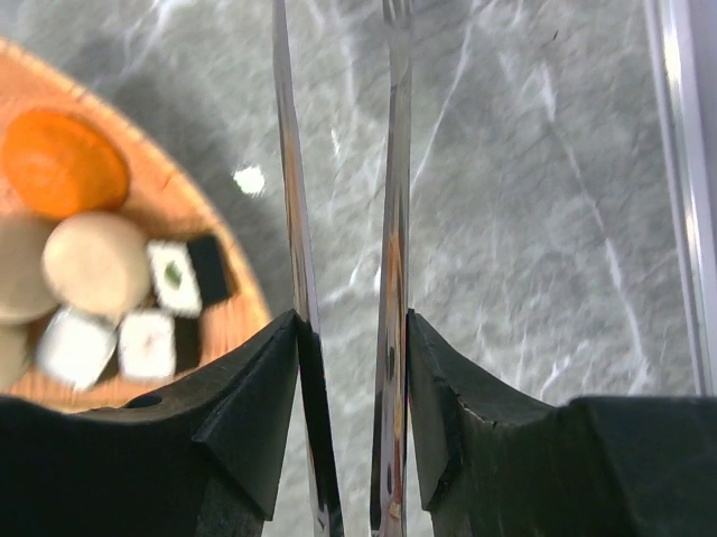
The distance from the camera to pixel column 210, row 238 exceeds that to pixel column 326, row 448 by 11 cm.
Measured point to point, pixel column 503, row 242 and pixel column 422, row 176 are 6 cm apart.
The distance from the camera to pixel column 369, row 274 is 28 cm.
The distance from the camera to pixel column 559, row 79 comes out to 25 cm.
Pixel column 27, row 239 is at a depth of 24 cm.
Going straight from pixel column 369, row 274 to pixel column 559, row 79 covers 16 cm.
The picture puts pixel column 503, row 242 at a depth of 27 cm.
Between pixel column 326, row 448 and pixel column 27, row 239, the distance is 22 cm.
